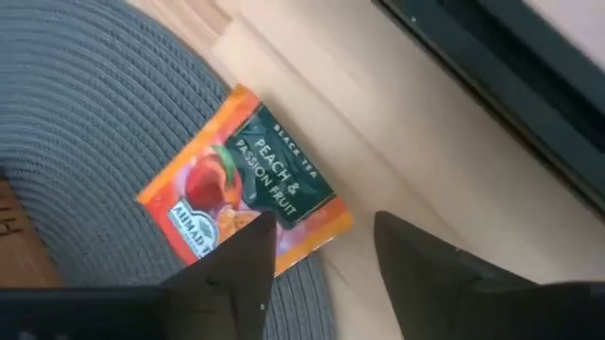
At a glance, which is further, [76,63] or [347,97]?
[76,63]

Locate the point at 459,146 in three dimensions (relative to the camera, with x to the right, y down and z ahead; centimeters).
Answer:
(5.3, -0.8, 10.1)

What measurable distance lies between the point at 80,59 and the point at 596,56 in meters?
0.19

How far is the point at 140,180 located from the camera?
0.469ft

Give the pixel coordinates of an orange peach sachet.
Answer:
[248, 193]

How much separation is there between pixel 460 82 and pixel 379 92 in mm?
25

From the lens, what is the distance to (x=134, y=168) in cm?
14.3

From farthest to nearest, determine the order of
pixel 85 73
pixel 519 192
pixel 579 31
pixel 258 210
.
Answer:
pixel 85 73 → pixel 258 210 → pixel 519 192 → pixel 579 31

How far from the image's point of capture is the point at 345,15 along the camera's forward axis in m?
0.11

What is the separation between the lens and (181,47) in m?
0.13

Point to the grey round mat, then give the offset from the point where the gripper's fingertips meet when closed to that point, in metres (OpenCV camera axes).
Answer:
[85, 123], offset (-0.116, -0.043, 0.040)

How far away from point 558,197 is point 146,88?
0.526ft

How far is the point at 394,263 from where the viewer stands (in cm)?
8.9

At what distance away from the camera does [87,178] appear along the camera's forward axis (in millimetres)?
154

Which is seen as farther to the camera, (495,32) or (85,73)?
(85,73)

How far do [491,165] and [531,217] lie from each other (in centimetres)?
2.1

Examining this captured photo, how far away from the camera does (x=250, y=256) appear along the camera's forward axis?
7.0cm

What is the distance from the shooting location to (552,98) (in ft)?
0.25

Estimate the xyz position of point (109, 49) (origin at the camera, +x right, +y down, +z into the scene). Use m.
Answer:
(-0.087, -0.056, 0.138)
